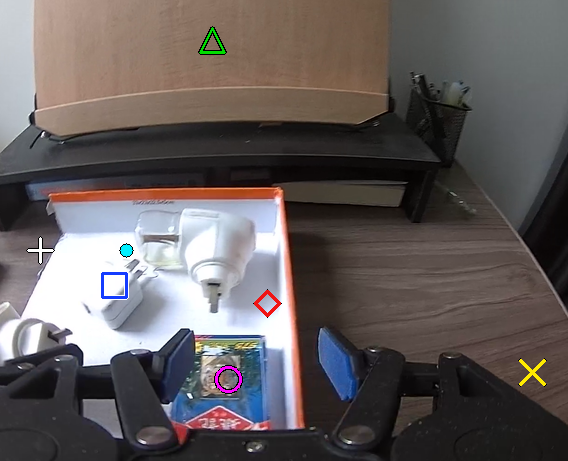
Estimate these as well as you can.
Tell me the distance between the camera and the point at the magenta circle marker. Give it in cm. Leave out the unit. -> 19.1
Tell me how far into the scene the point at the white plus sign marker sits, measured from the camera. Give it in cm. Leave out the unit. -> 29.0
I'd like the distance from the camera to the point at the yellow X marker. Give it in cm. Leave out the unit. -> 21.8
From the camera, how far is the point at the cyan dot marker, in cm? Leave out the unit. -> 29.6
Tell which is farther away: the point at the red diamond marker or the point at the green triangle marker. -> point at the green triangle marker
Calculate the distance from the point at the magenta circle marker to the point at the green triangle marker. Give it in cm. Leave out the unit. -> 30.0
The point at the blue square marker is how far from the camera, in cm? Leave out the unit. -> 22.8
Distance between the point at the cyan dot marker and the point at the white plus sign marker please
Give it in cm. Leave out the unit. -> 10.3
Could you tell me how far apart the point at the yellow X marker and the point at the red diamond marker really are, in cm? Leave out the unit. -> 23.6
